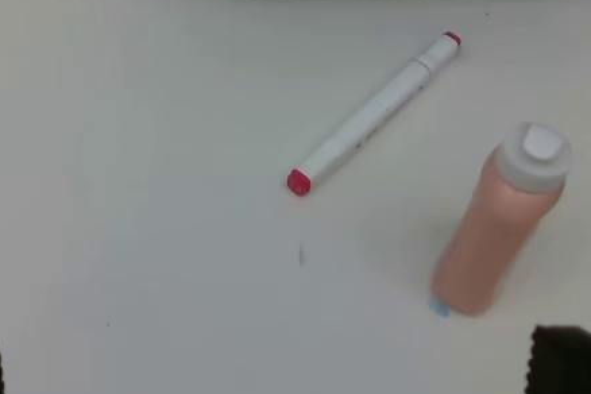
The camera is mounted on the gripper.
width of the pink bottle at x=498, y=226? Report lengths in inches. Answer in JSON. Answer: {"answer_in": 1.1}
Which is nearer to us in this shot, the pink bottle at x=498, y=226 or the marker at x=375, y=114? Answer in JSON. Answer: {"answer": "pink bottle"}
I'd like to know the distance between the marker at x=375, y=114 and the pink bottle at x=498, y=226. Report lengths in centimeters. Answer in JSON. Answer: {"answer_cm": 12.6}
